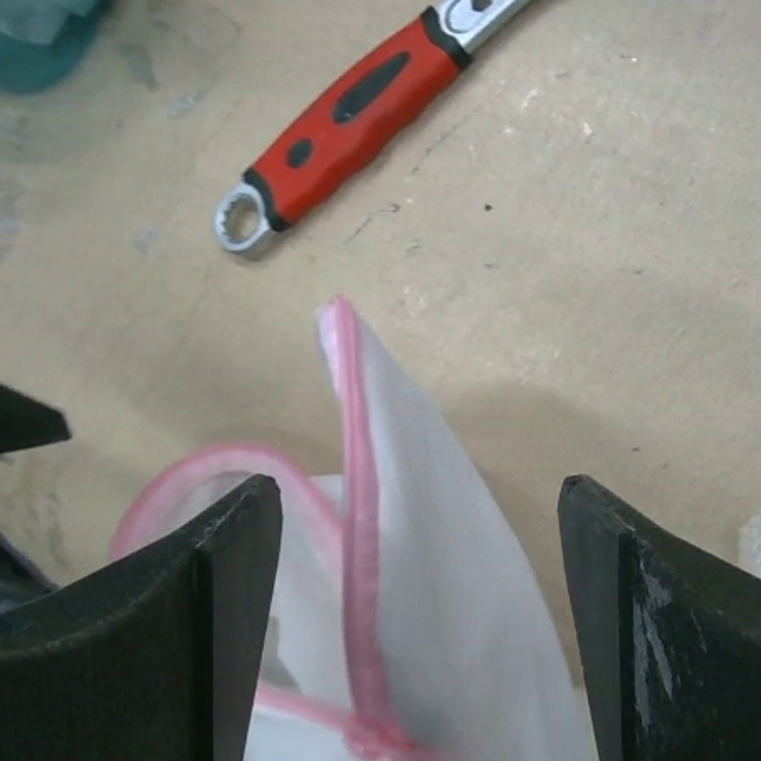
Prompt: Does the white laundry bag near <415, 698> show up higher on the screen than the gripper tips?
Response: no

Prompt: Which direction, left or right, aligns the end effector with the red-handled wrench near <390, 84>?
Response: left

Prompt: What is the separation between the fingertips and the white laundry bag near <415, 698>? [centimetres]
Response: 4.4 centimetres

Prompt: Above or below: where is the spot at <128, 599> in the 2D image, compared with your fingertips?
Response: below

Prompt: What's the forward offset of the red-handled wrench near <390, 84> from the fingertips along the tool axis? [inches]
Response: 8.2 inches

